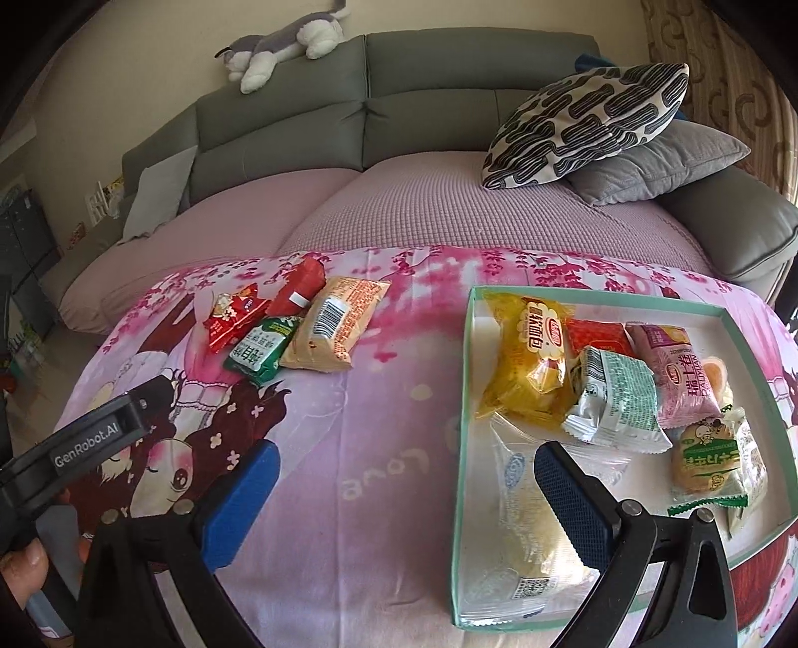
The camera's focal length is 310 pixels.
> If a function returns true when its first argument is farther from the camera, does `check(the yellow pack at column 527, row 379, the tan pack at column 339, row 316)` return true? Return JSON.
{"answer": "no"}
> Would the test x > width / 2 evaluate to true for the patterned pillow at column 533, row 147? Return JSON.
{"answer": "yes"}
> Would taping a card over the right half of the image leave the green pack at column 256, row 356 mostly uncovered? Return JSON.
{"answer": "yes"}
> Sweeping your gaze from the left side of the picture, which of the tan pack at column 339, row 316 or the yellow pack at column 527, row 379 would you notice earlier? Return JSON.
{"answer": "the tan pack"}
> In a re-render with exponential distance fog, which would show weaker contrast, the tan pack at column 339, row 316 or the yellow pack at column 527, row 379? Return JSON.
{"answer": "the tan pack"}
> Would turning the camera to the left make the patterned pillow at column 533, row 147 drift toward the edge of the frame? Return JSON.
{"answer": "yes"}
